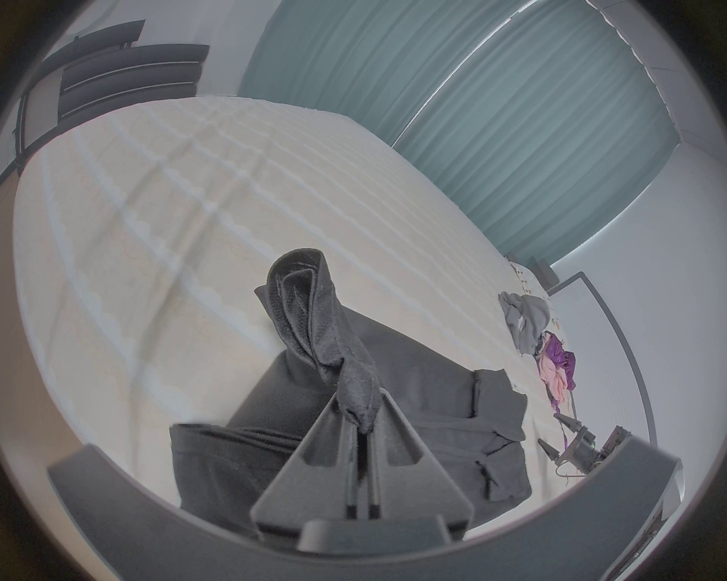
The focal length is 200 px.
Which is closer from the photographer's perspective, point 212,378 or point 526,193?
point 212,378

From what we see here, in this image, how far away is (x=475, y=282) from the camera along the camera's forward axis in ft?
1.64

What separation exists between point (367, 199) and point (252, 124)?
0.32 meters

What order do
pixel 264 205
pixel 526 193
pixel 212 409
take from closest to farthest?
pixel 212 409
pixel 264 205
pixel 526 193

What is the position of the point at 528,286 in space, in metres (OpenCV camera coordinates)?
(1.057, -0.032, 1.027)

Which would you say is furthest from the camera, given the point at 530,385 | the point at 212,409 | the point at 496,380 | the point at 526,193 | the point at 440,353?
the point at 526,193

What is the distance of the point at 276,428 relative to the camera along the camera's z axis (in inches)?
4.27

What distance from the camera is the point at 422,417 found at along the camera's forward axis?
0.18 metres

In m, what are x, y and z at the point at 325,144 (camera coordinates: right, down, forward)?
(-0.103, -0.398, 0.450)

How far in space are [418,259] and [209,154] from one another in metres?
0.40

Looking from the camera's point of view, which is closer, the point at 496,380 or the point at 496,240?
the point at 496,380

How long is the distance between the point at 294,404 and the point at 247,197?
0.24 meters

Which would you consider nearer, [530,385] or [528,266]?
[530,385]

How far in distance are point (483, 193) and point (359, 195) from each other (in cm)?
137.7

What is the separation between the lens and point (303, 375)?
0.446ft

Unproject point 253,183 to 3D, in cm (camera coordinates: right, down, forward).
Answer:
(-15.0, -14.8, 22.8)

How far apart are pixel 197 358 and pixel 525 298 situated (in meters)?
0.77

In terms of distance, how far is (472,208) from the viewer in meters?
1.35

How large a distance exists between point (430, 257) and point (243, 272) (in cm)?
35.5

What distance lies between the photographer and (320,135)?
47.7 centimetres

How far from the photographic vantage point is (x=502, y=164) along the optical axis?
1065 mm

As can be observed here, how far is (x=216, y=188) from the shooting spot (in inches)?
7.44

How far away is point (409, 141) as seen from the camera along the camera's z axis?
1.19m
